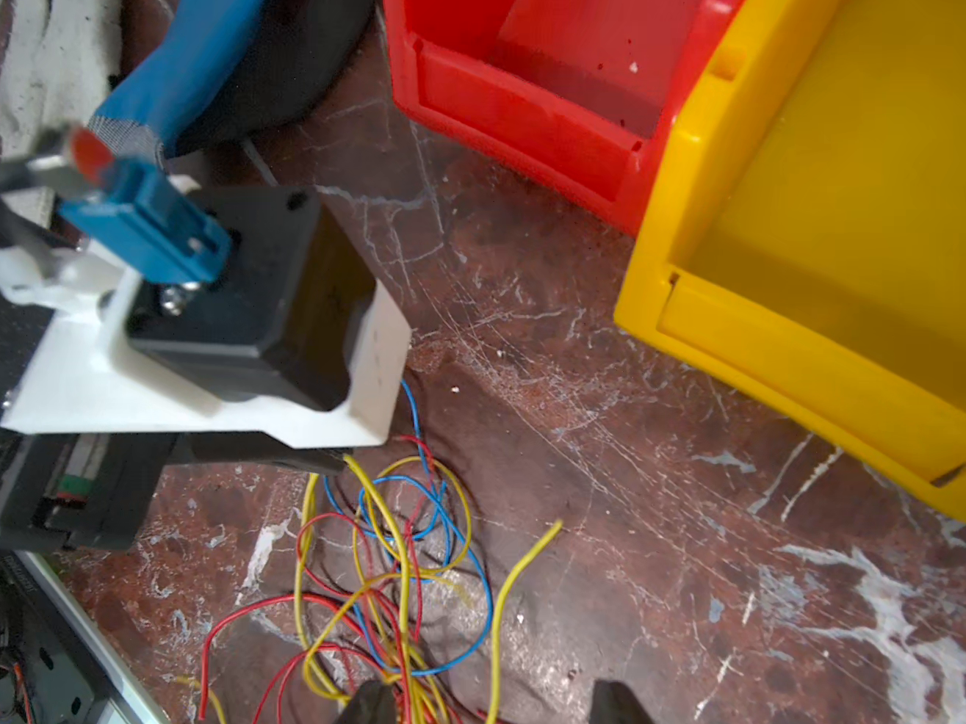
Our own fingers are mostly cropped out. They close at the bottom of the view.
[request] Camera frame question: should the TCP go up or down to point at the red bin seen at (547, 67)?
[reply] up
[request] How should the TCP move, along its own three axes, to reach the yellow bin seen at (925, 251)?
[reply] 146 mm to the right; 60 mm up; 113 mm forward
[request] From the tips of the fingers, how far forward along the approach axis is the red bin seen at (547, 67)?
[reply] 192 mm
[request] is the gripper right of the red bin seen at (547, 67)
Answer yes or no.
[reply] no
